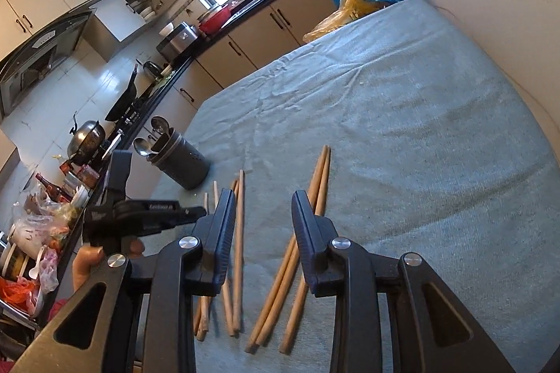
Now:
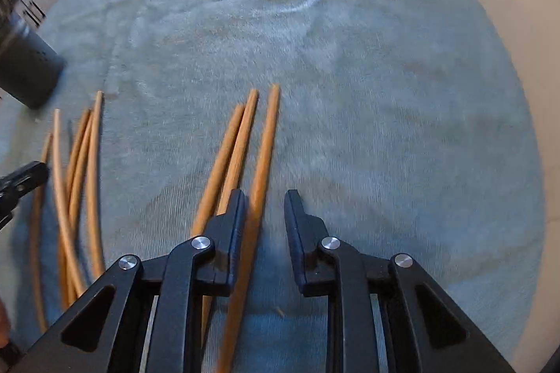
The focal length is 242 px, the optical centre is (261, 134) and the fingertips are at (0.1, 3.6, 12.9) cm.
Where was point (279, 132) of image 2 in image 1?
[332, 164]
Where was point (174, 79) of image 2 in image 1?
[282, 156]
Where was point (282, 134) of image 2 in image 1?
[334, 164]
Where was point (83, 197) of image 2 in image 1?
[235, 222]
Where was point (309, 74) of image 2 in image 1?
[345, 133]
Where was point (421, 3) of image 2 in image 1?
[410, 61]
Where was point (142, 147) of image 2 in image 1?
[269, 190]
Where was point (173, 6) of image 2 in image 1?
[275, 120]
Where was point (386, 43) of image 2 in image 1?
[386, 100]
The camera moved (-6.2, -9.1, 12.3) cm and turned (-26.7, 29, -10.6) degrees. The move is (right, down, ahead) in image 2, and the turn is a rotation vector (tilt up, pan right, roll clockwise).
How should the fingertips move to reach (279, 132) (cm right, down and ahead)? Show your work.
Match in image 1: (332, 164)
Lens distortion: small
Without the rotation = (332, 164) rotated by (26.7, -29, 10.6) degrees = (210, 47)
Shift in y = 47 - 132 = -85 px
Pixels from centre = 47 - 134 = -87 px
Depth = (focal length * move down - pixels from centre * move ahead) / shift = (242 * (-9.1) - (-87) * 12.3) / (-85) = (-2202.2 - (-1070.1)) / (-85) = -1132.1 / (-85) = 13.3 cm
Right of the camera = (x - centre x) * depth / focal length = (279 - 261) * 13.3 / 242 = 1.0 cm
Down from the camera = (y - centre y) * depth / focal length = (132 - 134) * 13.3 / 242 = -0.1 cm
From the fingertips = (right, down, depth) - fingertips = (1.0, -0.1, 13.3) - (0.1, 3.6, 12.9) = (0.9, -3.7, 0.4) cm
Would the fingertips close on that exact spot? no
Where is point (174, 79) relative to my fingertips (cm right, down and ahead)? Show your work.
Match in image 1: (282, 156)
Lens distortion: small
Without the rotation = (282, 156) rotated by (26.7, -29, 10.6) degrees = (155, 24)
Shift in y = 24 - 79 = -55 px
Pixels from centre = 24 - 134 = -110 px
Depth = (focal length * move down - pixels from centre * move ahead) / shift = (242 * (-9.1) - (-110) * 12.3) / (-55) = (-2202.2 - (-1353)) / (-55) = -849.2 / (-55) = 15.4 cm
Right of the camera: about -6.0 cm
Down from the camera: about -3.7 cm
From the fingertips = (right, down, depth) - fingertips = (-6.0, -3.7, 15.4) - (0.1, 3.6, 12.9) = (-6.1, -7.3, 2.5) cm
Would the fingertips close on that exact spot? no
